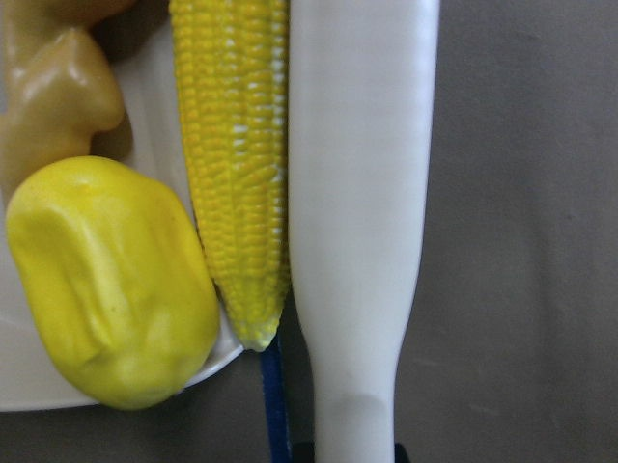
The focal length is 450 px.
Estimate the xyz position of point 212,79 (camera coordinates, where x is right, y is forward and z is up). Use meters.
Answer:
(-0.029, 0.134, 0.045)

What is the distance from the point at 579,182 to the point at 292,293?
0.420 feet

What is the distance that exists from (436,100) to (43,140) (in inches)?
5.83

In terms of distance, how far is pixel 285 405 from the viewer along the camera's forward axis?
21.0cm

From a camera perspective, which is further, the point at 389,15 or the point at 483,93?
the point at 483,93

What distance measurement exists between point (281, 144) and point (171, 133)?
0.215ft

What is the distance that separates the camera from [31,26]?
149 mm

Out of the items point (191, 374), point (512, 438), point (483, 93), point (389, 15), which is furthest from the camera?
point (512, 438)

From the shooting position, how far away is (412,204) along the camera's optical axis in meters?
0.121

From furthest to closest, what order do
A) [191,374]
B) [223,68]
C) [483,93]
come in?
[483,93], [191,374], [223,68]

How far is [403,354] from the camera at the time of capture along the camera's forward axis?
0.201 metres

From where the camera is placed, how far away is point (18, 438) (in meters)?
0.228

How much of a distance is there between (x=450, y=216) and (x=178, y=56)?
0.400 feet

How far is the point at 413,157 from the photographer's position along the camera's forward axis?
0.387 ft

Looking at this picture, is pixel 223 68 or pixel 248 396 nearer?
pixel 223 68

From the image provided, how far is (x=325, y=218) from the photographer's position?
120mm

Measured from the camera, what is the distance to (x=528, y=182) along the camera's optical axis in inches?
7.20

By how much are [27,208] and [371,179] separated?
0.106 meters

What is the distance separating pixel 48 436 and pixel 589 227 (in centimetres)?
27.3

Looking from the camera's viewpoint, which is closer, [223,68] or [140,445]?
[223,68]

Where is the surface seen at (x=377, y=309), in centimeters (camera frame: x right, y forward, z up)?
(1.8, 12.2, -2.2)

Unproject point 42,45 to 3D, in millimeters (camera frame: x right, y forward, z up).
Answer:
(-92, 152, 63)

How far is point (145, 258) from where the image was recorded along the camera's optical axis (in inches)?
5.57
